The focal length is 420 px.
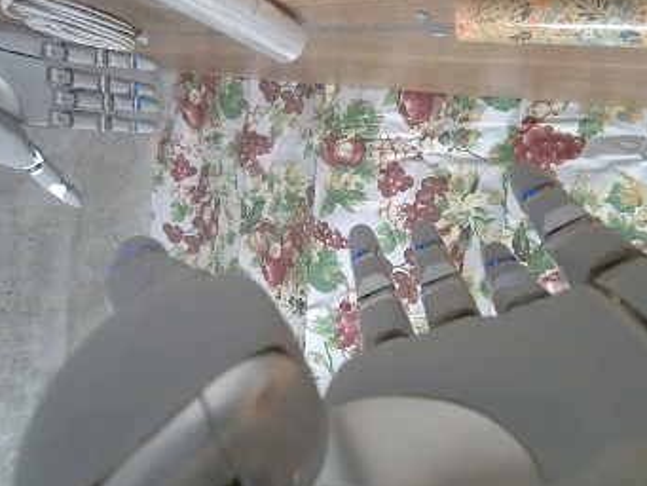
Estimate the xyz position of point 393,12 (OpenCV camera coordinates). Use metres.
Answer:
(0.065, -0.192, 0.373)

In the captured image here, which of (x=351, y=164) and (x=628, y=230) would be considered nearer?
(x=628, y=230)

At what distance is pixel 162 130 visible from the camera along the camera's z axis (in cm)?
106.7

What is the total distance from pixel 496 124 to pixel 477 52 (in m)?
0.210

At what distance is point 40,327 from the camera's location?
3.139 ft

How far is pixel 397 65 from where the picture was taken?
53.8 cm

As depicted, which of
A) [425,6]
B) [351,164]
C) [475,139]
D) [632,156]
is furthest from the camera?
[351,164]

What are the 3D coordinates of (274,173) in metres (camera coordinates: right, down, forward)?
(-0.099, -0.132, 0.874)

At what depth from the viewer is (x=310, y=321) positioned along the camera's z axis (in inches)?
31.49

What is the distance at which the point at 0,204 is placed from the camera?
84.0cm

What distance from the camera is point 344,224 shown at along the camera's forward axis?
762 millimetres

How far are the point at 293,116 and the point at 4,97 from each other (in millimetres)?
491

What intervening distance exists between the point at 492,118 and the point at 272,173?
17.70 inches

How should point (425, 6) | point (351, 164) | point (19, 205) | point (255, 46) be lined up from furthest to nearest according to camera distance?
point (19, 205)
point (351, 164)
point (255, 46)
point (425, 6)

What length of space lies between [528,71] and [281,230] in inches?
21.53

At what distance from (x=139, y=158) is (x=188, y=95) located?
18.6cm

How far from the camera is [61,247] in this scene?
948 mm

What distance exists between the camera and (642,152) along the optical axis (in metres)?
0.490

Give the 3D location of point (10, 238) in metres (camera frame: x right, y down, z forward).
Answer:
(-0.614, -0.009, 0.868)

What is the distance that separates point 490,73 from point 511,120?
131 mm

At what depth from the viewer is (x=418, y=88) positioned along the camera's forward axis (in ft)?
2.098

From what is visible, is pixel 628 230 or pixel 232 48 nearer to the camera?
pixel 628 230

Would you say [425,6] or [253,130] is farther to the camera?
[253,130]
